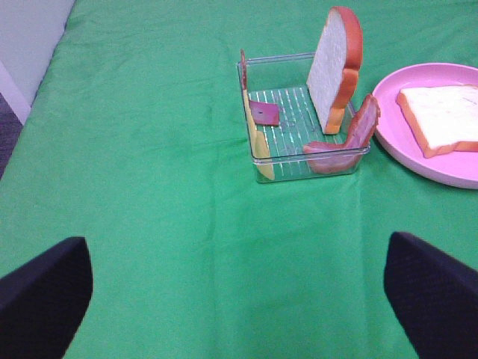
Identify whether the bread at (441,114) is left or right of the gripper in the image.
right
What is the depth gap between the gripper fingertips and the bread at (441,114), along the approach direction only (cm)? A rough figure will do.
35 cm
